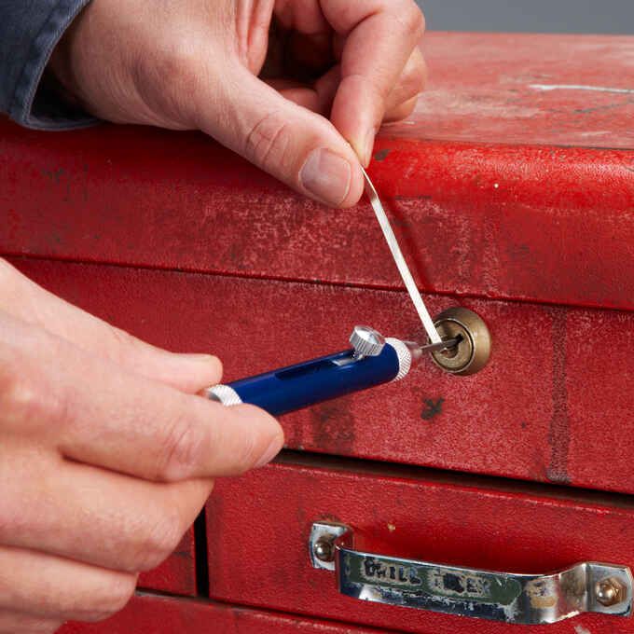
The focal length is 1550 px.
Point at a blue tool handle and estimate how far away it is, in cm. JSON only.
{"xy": [316, 380], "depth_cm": 41.0}
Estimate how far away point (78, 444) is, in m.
0.355
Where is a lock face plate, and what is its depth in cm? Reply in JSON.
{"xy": [467, 344], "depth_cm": 44.9}
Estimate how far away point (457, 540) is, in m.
0.475
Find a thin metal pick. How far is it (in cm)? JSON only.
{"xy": [401, 261], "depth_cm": 44.3}
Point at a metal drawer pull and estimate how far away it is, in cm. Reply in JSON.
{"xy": [471, 584], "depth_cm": 45.9}
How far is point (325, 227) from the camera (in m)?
0.453
